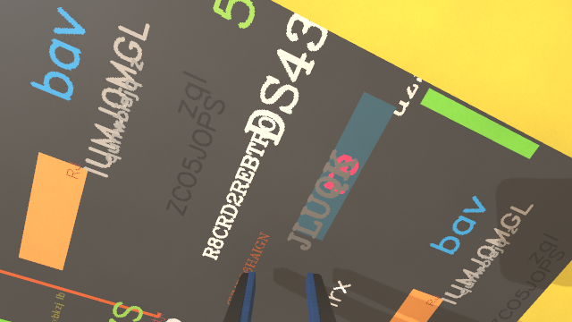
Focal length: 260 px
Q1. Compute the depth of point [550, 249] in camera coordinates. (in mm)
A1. 102 millimetres

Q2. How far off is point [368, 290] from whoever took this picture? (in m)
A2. 0.104 metres

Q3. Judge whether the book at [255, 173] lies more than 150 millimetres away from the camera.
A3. no

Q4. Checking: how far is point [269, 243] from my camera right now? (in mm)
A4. 96 millimetres

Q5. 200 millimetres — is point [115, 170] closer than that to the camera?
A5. yes

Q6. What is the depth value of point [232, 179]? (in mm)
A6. 88 millimetres

